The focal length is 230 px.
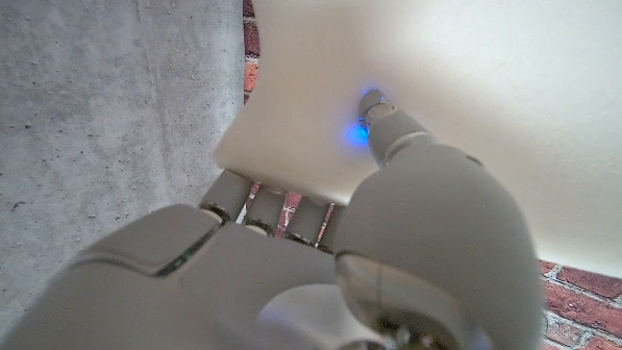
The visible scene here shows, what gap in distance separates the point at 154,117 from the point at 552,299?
0.836 metres

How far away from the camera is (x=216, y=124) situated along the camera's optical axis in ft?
2.054

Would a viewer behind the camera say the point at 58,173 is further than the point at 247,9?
No

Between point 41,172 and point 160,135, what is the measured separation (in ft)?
0.611

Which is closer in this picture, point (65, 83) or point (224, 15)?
point (65, 83)

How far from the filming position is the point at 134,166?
47.1 centimetres

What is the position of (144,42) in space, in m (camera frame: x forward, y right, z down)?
(0.436, -0.305, -0.223)

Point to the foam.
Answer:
(477, 82)

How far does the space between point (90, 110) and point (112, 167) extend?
0.316 feet

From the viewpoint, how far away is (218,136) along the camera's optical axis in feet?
2.117

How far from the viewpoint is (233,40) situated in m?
0.610

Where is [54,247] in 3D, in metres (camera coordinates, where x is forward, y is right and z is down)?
(0.389, -0.429, 0.113)

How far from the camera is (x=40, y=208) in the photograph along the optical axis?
363 mm

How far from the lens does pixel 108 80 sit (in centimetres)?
40.4

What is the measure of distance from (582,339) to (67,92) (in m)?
0.964

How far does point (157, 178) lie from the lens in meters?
0.519

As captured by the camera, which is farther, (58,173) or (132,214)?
(132,214)

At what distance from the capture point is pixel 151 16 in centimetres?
43.8
